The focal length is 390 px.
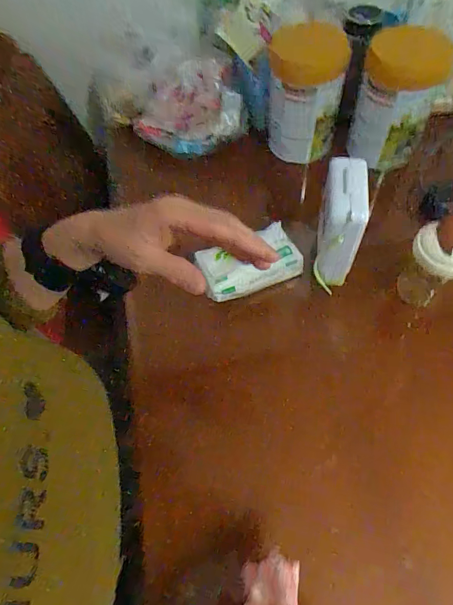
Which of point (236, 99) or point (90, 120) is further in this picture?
point (90, 120)

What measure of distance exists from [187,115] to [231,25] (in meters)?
0.170

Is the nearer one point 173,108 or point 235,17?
point 235,17

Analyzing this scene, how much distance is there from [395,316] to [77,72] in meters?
0.776

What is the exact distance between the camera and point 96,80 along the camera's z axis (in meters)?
0.780

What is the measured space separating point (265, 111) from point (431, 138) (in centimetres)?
29.9

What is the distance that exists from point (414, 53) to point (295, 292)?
15.80 inches

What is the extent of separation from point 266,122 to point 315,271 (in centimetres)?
33.5

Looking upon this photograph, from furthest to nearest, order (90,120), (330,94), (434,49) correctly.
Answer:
(90,120) > (330,94) > (434,49)

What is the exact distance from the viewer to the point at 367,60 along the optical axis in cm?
62.2

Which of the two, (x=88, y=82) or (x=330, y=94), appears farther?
(x=88, y=82)

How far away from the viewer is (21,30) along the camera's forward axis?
0.761m

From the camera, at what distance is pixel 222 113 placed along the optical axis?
72.5 cm

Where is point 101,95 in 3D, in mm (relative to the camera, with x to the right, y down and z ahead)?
(-256, -422, 791)

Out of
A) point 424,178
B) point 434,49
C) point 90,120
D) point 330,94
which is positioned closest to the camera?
point 434,49

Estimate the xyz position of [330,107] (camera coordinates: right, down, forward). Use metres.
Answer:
(0.184, -0.346, 0.685)

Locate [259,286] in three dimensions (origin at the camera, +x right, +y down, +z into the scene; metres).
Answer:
(0.052, -0.025, 0.605)

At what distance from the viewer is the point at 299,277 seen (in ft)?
2.036

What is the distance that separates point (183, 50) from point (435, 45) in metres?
0.429

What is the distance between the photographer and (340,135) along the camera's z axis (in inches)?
28.75

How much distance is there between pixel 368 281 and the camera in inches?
24.96

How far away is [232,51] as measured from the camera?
0.707 m

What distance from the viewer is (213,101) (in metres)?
0.724
